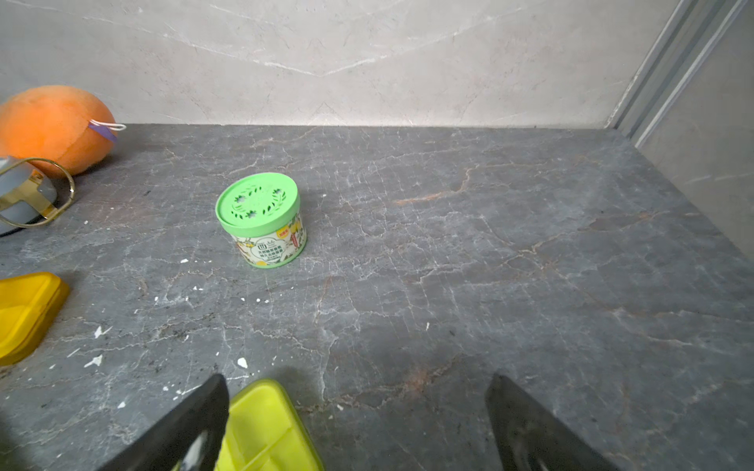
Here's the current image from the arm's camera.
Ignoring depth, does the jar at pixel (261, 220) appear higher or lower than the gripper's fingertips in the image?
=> The jar at pixel (261, 220) is higher in the image.
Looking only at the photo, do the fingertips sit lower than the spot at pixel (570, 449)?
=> No.
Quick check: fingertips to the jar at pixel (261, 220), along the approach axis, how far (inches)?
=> 5.0 inches forward.
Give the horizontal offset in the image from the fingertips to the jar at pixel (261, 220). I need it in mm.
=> Should be 82 millimetres to the left.
